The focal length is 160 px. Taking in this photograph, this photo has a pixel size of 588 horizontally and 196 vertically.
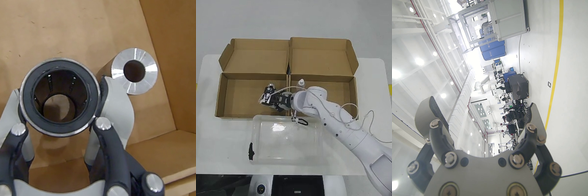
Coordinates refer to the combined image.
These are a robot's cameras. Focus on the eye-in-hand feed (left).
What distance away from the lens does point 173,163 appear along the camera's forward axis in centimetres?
12.8

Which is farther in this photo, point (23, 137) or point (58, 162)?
point (58, 162)

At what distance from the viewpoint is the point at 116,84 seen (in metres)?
0.11

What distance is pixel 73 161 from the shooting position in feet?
0.53

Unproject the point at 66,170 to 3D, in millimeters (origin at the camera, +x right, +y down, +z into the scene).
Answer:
(-30, 70, 147)

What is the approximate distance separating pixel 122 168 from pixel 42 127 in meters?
0.05

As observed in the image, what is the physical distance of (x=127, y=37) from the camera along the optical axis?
0.594ft

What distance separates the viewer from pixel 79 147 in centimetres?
16.5

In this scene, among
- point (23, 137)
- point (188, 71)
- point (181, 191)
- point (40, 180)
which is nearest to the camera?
point (23, 137)

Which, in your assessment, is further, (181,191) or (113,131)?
(181,191)

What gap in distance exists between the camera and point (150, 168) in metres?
0.13

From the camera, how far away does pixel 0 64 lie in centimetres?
14.7

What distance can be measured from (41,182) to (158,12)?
8.03 inches

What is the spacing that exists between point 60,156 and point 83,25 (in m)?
0.15

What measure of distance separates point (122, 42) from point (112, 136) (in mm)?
127

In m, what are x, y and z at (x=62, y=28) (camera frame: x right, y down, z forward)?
(-0.039, -0.077, 0.164)

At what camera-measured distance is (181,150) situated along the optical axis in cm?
14.4
